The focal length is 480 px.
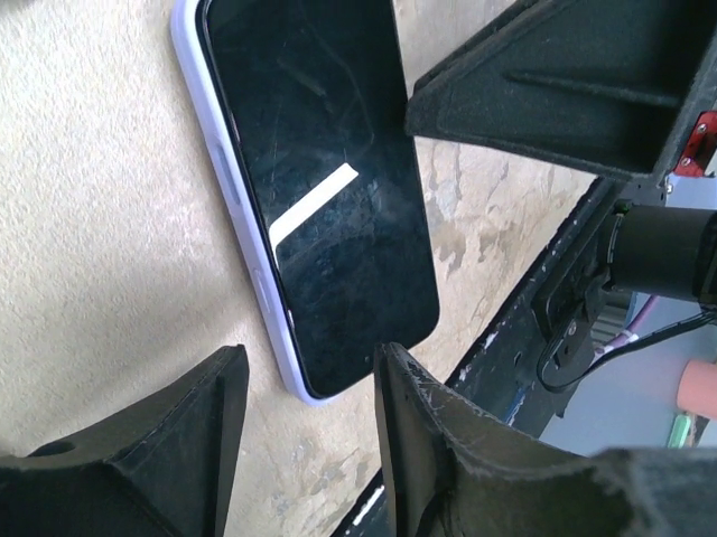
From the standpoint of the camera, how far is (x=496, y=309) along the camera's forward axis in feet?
0.958

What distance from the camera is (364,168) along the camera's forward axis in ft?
0.597

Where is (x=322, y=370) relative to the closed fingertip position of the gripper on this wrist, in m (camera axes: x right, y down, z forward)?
(0.000, 0.014, 0.040)

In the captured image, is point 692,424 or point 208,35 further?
point 692,424

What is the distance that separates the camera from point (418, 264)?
0.215 metres

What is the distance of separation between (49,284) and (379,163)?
0.389ft

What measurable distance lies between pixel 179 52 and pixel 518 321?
247 millimetres

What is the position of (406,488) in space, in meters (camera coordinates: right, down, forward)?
(0.010, 0.046, 0.101)

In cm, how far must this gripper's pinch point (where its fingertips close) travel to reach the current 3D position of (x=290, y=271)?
3.4

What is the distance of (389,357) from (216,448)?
0.161 ft

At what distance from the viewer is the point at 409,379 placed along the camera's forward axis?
108mm

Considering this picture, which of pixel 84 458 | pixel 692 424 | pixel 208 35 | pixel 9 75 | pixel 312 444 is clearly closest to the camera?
pixel 84 458

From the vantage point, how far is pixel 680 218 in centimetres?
32.2

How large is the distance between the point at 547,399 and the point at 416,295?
0.605 ft

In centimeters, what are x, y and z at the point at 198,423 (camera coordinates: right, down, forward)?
(-3.2, 3.1, 9.3)

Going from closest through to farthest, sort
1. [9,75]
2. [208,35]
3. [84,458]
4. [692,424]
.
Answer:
1. [84,458]
2. [9,75]
3. [208,35]
4. [692,424]

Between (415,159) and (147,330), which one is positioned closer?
(147,330)

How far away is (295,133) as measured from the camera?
15.9 centimetres

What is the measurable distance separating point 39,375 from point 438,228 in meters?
0.176

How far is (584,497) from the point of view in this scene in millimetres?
36

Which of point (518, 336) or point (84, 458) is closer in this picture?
point (84, 458)

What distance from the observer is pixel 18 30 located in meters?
0.114

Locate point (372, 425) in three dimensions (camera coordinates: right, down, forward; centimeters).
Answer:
(0.7, 7.6, 23.3)

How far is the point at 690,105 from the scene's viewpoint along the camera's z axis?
0.136 meters

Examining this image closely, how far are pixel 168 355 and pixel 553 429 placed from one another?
31.0 centimetres

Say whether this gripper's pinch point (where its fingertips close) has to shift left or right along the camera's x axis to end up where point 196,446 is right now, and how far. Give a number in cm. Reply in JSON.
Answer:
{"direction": "left", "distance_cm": 1.7}

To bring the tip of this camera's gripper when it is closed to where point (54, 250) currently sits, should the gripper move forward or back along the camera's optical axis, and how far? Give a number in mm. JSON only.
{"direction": "back", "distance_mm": 21}
